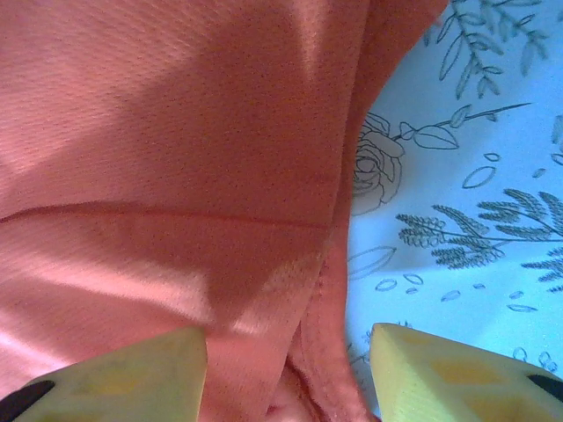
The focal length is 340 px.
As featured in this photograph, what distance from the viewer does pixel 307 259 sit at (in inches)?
3.53

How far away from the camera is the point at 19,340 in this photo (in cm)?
9.9

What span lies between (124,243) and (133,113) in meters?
0.032

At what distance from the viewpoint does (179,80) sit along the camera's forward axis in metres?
0.074

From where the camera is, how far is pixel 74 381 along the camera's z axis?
0.208 feet

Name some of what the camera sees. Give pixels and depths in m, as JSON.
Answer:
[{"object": "shirt", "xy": [176, 132], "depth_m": 0.079}]

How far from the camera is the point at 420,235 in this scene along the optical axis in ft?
0.333

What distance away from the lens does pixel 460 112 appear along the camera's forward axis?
86mm

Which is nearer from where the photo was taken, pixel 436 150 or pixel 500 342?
pixel 436 150

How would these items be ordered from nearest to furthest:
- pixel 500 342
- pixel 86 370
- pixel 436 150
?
pixel 86 370 → pixel 436 150 → pixel 500 342

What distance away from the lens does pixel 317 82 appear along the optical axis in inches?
3.03

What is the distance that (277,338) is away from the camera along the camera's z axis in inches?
3.80

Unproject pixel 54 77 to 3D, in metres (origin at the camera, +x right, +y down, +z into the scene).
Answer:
(-0.049, -0.028, 0.073)

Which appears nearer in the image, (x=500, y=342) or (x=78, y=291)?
(x=78, y=291)

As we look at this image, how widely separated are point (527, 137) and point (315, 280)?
0.066 m

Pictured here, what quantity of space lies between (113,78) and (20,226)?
0.149 feet

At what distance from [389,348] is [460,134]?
57 millimetres

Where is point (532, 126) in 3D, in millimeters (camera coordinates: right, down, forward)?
(63, -22, 86)
